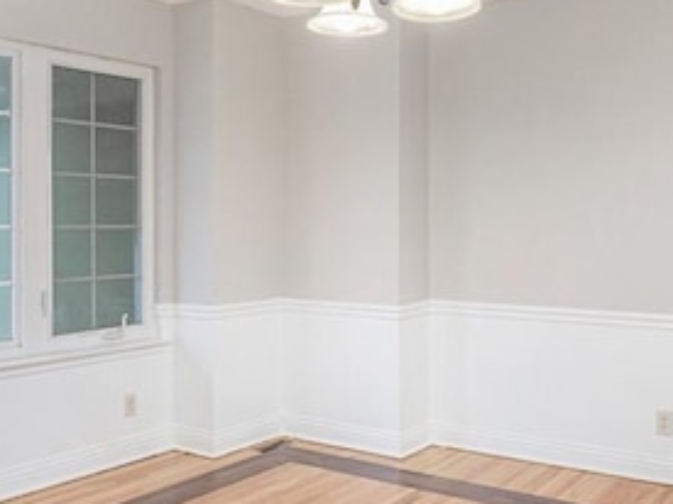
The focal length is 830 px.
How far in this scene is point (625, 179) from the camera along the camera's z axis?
4377 mm

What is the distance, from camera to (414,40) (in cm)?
494

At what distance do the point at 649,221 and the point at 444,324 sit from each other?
1399 mm

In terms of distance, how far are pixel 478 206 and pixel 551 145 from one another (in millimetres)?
579

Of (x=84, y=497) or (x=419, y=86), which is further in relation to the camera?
(x=419, y=86)

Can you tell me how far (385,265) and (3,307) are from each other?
6.83 ft

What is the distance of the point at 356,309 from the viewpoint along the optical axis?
507 centimetres

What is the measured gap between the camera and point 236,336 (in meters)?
5.08

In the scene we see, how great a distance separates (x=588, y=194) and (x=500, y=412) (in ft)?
4.50

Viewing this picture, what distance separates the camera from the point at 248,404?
5.16 metres

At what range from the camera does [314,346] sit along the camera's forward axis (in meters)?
5.26

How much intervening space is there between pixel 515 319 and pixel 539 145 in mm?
1015

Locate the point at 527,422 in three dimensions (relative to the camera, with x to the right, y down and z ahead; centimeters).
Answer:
(110, 97, 475)

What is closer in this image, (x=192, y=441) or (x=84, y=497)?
(x=84, y=497)

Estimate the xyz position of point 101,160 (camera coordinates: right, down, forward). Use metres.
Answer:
(-1.34, -0.53, 4.80)

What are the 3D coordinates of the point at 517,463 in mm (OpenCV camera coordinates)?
(1021, 1178, 4664)

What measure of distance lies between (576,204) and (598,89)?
64cm

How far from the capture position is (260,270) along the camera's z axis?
524cm

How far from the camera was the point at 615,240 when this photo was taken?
4.42 m

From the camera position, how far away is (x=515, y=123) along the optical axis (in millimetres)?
4730
